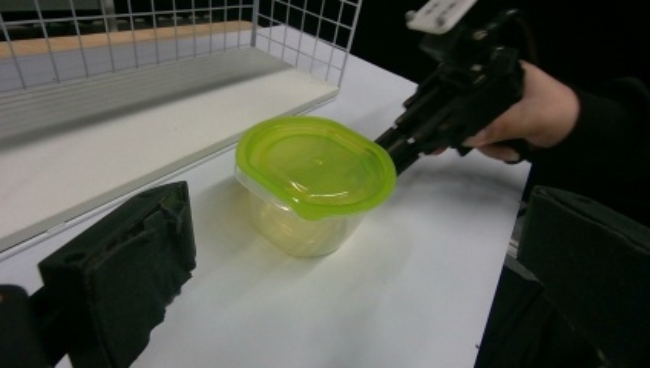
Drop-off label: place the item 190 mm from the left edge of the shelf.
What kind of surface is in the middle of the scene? A smooth white tabletop
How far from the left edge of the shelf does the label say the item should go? The label says it should go 190 mm from the left edge of the shelf.
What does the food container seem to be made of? Plastic
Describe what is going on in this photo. A clear food container with a green lid sits on a white table, in view between two dark gripper jaws. At the right, a hand holds a black mechanical device next to the container. A white wire rack or basket stands at the back left.
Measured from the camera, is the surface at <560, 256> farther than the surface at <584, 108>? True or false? false
